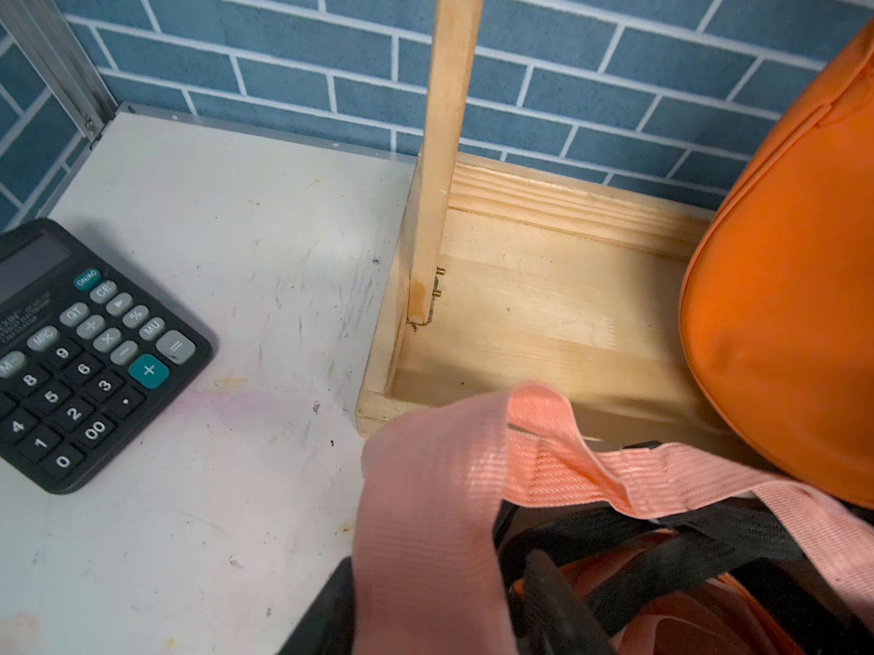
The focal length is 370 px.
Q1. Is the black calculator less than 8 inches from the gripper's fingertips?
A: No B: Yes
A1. A

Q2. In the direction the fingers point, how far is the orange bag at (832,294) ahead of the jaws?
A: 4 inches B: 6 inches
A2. B

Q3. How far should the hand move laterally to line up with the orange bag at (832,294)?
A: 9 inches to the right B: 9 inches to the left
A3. A

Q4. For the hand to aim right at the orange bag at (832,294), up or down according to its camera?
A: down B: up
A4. B

